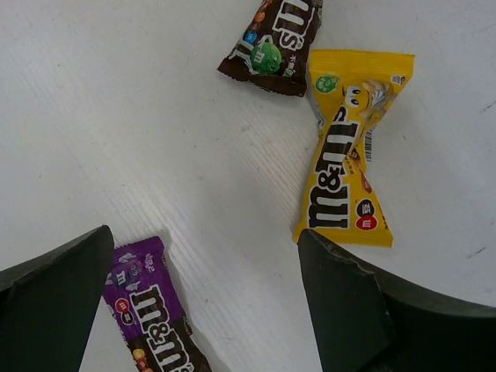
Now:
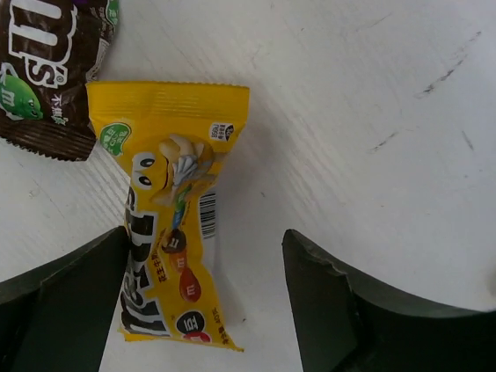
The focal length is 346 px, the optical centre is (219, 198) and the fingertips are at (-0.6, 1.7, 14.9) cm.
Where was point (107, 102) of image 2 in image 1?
[324, 61]
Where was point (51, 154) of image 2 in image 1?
[280, 91]
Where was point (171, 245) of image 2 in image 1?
[353, 155]
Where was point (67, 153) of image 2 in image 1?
[291, 91]
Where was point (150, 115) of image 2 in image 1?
[353, 69]
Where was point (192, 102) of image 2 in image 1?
[379, 62]
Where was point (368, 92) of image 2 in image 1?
[479, 73]
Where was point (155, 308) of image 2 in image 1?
[345, 193]
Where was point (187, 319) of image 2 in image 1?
[364, 204]
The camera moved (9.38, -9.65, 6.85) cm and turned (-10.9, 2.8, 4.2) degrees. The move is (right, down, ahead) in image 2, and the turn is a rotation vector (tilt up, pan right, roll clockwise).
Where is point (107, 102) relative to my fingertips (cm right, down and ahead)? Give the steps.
Match in image 1: (324, 61)
Lens distortion: small
Without the rotation = (324, 61) rotated by (10.9, -2.8, -4.2) degrees = (302, -28)
Parallax in x = 302 - 107 = 195 px
Pixels from centre = 302 - 219 = 83 px
Depth = (focal length · move right - pixels from centre · move ahead) / parallax = (346 · 9.38 - 83 · 6.85) / 195 = (3245.48 - 568.55) / 195 = 2676.93 / 195 = 13.7 cm
Right of the camera = (x - centre x) · depth / focal length = (107 - 219) · 13.7 / 346 = -4.4 cm
Down from the camera = (y - centre y) · depth / focal length = (102 - 198) · 13.7 / 346 = -3.8 cm
Offset = (right, down, depth) - fingertips = (-4.4, -3.8, 13.7) - (-0.6, 1.7, 14.9) = (-3.8, -5.5, -1.2) cm
Between the fingers? no
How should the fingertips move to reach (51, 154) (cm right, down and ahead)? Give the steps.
Match in image 1: (280, 91)
Lens distortion: small
Without the rotation = (280, 91) rotated by (10.9, -2.8, -4.2) degrees = (256, 10)
Parallax in x = 256 - 51 = 205 px
Pixels from centre = 256 - 219 = 37 px
Depth = (focal length · move right - pixels from centre · move ahead) / parallax = (346 · 9.38 - 37 · 6.85) / 205 = (3245.48 - 253.45) / 205 = 2992.03 / 205 = 14.6 cm
Right of the camera = (x - centre x) · depth / focal length = (51 - 219) · 14.6 / 346 = -7.1 cm
Down from the camera = (y - centre y) · depth / focal length = (154 - 198) · 14.6 / 346 = -1.9 cm
Offset = (right, down, depth) - fingertips = (-7.1, -1.9, 14.6) - (-0.6, 1.7, 14.9) = (-6.5, -3.6, -0.3) cm
Between the fingers? no
